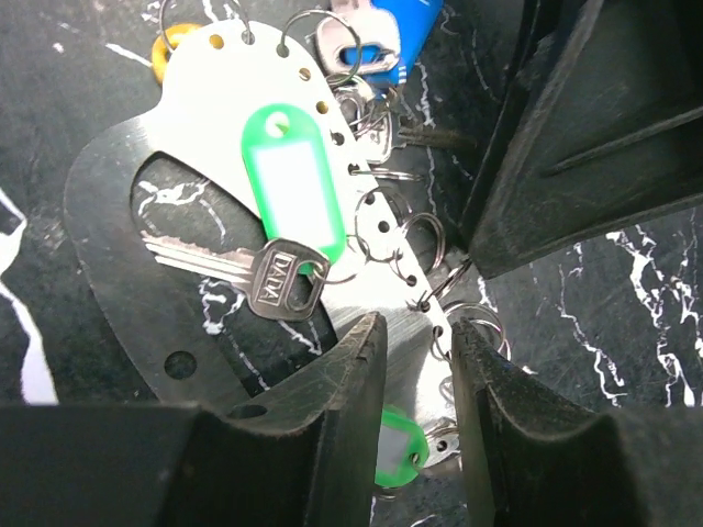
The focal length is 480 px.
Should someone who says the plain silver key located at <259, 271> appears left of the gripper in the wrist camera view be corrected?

no

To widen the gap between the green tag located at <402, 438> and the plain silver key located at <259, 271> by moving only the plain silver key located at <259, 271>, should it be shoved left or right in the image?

left

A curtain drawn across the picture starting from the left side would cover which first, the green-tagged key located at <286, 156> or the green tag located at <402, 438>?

the green-tagged key

